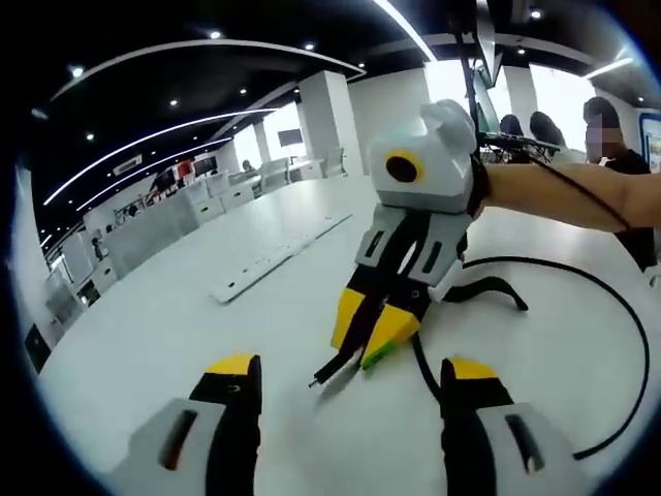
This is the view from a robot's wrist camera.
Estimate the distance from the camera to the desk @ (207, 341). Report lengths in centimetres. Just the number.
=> 18
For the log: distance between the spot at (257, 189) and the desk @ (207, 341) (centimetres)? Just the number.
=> 253
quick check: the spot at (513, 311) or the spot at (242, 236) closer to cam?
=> spot at (513, 311)
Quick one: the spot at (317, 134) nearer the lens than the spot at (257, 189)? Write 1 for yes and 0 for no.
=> 0
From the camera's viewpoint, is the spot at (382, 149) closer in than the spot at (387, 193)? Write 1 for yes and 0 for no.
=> 1
